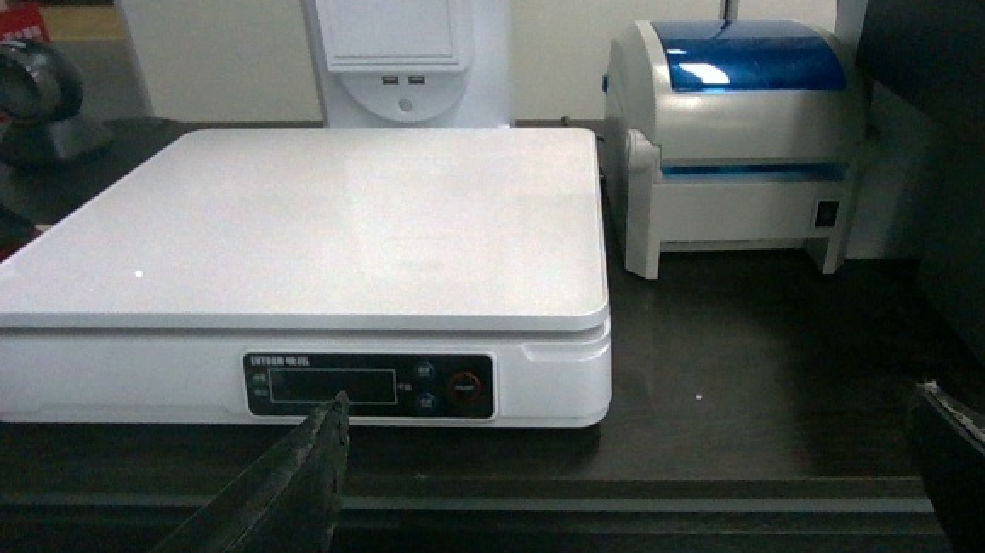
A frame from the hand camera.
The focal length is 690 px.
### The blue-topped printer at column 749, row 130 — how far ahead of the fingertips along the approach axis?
386 mm.

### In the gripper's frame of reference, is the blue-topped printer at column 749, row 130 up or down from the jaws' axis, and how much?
Move 88 mm down.

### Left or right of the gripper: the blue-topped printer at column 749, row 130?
My answer: right.

